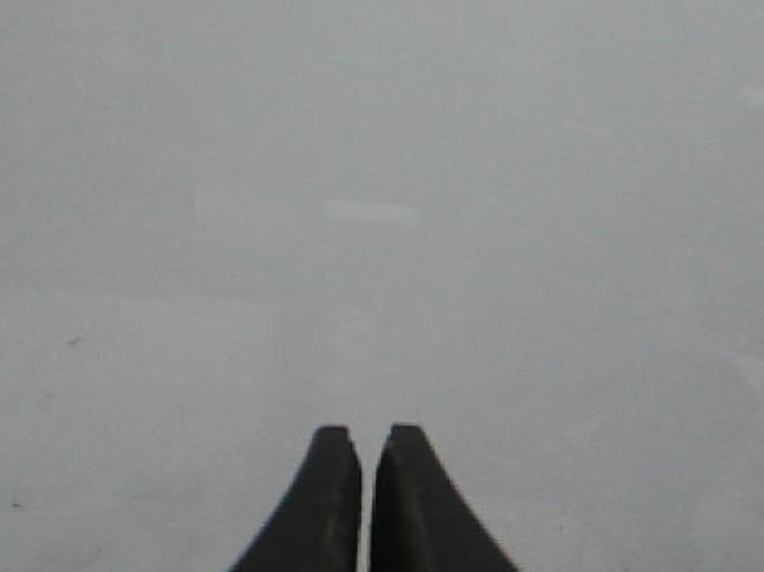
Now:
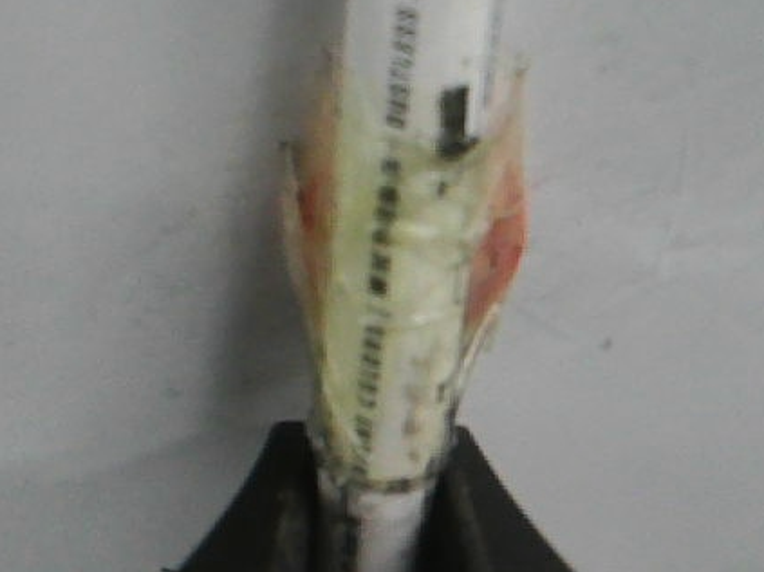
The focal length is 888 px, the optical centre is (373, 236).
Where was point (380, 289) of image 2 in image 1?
out of view
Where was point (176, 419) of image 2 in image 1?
out of view
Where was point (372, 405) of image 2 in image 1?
out of view
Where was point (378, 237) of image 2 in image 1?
out of view
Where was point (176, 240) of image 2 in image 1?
out of view
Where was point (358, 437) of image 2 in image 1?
out of view
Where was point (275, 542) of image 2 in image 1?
on the gripper
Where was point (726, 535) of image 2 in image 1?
out of view
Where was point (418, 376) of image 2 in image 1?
out of view
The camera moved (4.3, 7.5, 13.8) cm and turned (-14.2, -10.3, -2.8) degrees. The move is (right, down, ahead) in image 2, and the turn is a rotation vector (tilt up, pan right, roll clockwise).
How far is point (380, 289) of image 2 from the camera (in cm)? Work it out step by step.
Match in image 1: out of view, so can't triangulate
Depth ≈ 8.8 cm
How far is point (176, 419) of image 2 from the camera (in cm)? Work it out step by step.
Match in image 1: out of view, so can't triangulate
Depth ≈ 13.1 cm
